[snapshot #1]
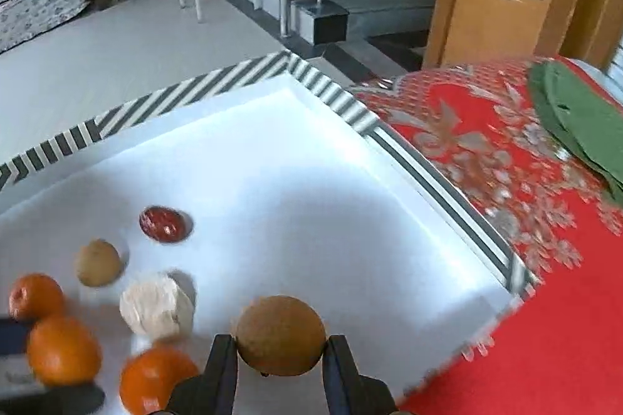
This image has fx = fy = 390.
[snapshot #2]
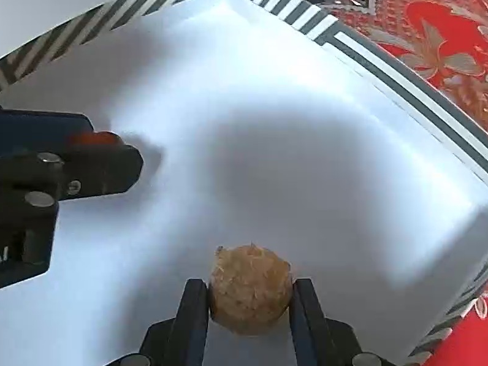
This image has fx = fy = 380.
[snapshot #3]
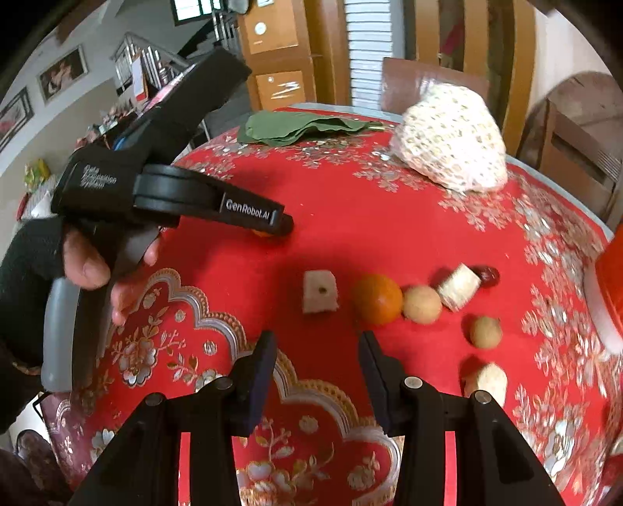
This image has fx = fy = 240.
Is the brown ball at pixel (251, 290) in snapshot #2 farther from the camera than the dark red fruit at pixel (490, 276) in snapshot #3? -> No.
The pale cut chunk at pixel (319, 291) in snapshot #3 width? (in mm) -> Around 22 mm.
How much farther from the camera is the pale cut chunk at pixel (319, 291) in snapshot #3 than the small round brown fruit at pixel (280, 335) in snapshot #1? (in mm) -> 39 mm.
